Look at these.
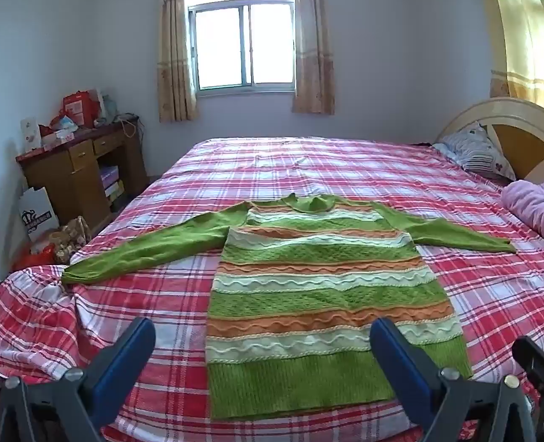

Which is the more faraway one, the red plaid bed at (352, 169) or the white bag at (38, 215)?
The white bag.
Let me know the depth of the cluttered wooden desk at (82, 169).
1456mm.
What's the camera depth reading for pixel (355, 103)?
2236mm.
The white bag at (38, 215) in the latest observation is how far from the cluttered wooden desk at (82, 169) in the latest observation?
524mm.
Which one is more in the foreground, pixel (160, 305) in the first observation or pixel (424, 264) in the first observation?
Pixel (160, 305) in the first observation.
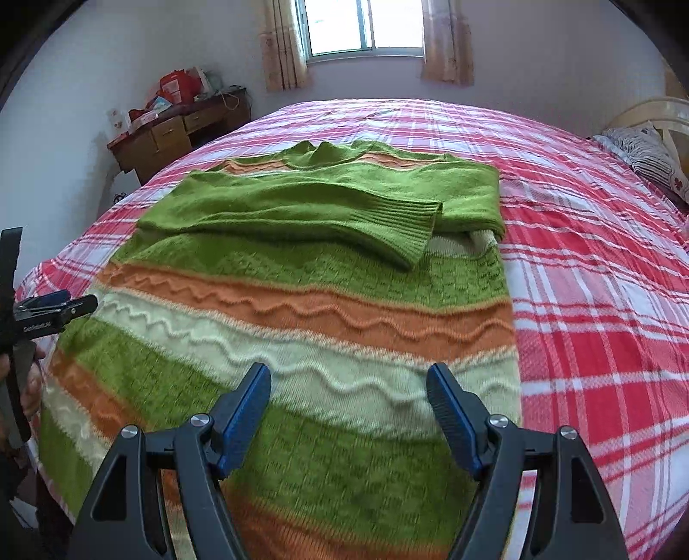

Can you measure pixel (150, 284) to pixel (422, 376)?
220mm.
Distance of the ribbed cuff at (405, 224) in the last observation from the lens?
190mm.
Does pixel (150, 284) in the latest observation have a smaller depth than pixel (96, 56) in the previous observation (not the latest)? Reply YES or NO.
YES.
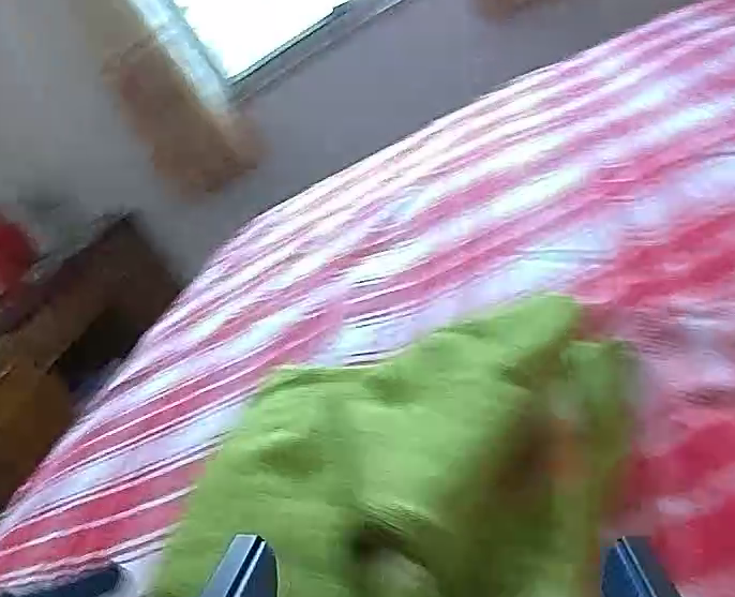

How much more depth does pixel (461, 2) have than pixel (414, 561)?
1782mm.
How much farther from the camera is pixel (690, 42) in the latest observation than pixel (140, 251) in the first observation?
332mm.
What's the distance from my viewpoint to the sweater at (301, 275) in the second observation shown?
173mm.
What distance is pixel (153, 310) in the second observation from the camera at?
160mm.
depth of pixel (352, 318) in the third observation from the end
358mm.
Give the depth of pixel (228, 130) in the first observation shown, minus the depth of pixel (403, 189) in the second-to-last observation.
2156mm.
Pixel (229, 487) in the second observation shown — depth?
85mm.
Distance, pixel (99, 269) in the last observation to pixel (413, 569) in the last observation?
2347mm.
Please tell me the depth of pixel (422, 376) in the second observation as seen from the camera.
120mm.
